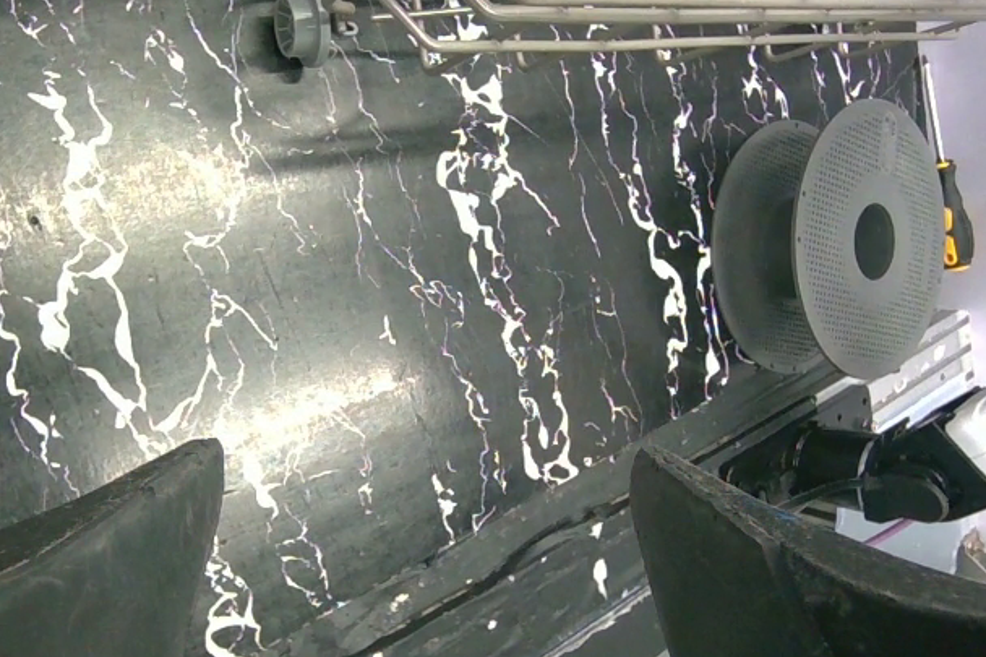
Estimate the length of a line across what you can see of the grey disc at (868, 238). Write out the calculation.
True size ≈ 19.5 cm
Edge pixels: (868, 101), (868, 378)
Size in pixels = 378 - 101 = 277 px
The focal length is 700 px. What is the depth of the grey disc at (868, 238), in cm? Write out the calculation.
Distance from the camera = focal length × true size / size in pixels = 700 × 19.5 / 277 = 49.3 cm
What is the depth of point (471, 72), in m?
0.40
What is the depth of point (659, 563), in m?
0.13
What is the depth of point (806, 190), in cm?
45.3
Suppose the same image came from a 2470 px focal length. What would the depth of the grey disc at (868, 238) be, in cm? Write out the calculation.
Distance from the camera = focal length × true size / size in pixels = 2470 × 19.5 / 277 = 173.9 cm
